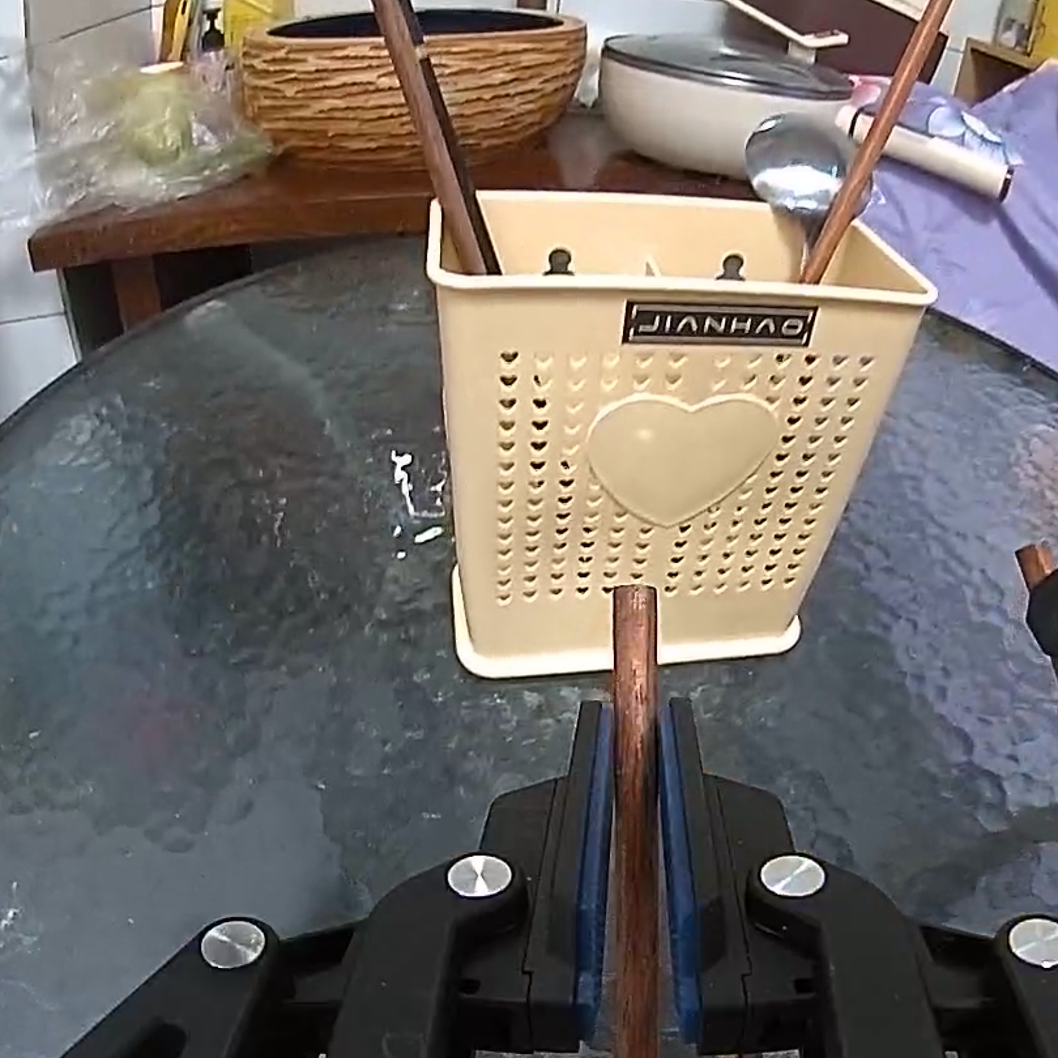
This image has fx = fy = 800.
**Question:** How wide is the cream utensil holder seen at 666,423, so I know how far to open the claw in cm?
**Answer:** I'd estimate 13.1 cm.

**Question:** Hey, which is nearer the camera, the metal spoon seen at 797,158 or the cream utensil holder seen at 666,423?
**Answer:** The cream utensil holder is closer to the camera.

